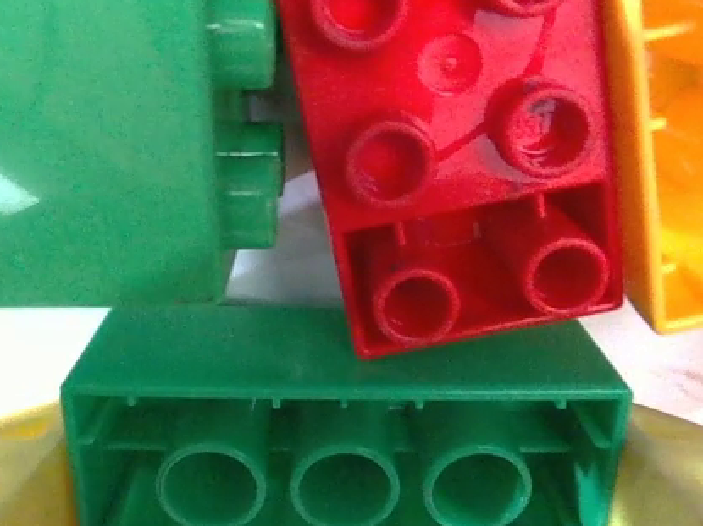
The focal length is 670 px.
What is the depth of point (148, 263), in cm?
6.0
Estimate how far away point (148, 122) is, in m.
0.056
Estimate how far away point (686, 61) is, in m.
0.072
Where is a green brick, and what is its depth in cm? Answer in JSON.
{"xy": [256, 462], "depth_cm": 7.7}
